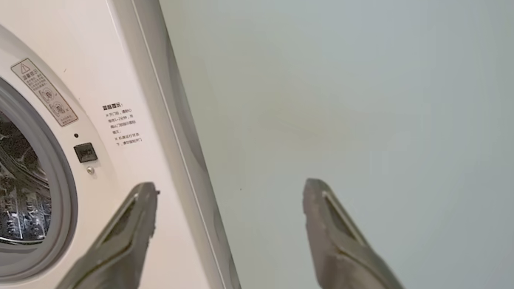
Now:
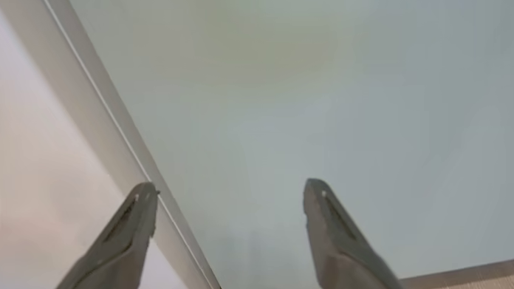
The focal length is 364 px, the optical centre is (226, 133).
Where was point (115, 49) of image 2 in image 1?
[218, 172]
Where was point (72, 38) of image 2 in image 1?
[195, 164]
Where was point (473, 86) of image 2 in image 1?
[440, 208]
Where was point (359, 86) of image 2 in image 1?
[364, 203]
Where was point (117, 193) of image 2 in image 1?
[199, 265]
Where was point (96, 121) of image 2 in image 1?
[195, 213]
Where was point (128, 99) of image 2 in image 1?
[219, 201]
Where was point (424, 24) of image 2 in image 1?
[401, 169]
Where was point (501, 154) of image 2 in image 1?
[471, 257]
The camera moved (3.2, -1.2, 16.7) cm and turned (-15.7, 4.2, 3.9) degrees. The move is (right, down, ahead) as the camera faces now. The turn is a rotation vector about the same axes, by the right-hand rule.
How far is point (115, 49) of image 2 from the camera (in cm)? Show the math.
Match in image 1: (218, 172)
Lens distortion: small
Corrected for the turn = (218, 172) rotated by (15.7, -4.2, -3.9) degrees = (190, 73)
Shift in x = 190 - 115 = 75 px
Pixels from centre = 190 - 226 = -36 px
Depth = (focal length × move right - pixels from centre × move ahead) / shift = (364 × 3.2 - (-36) × 16.7) / 75 = (1164.8 - (-601.2)) / 75 = 1766 / 75 = 23.5 cm
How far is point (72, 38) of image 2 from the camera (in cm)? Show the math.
Match in image 1: (195, 164)
Lens distortion: small
Corrected for the turn = (195, 164) rotated by (15.7, -4.2, -3.9) degrees = (166, 66)
Shift in x = 166 - 72 = 94 px
Pixels from centre = 166 - 226 = -60 px
Depth = (focal length × move right - pixels from centre × move ahead) / shift = (364 × 3.2 - (-60) × 16.7) / 94 = (1164.8 - (-1002)) / 94 = 2166.8 / 94 = 23.1 cm
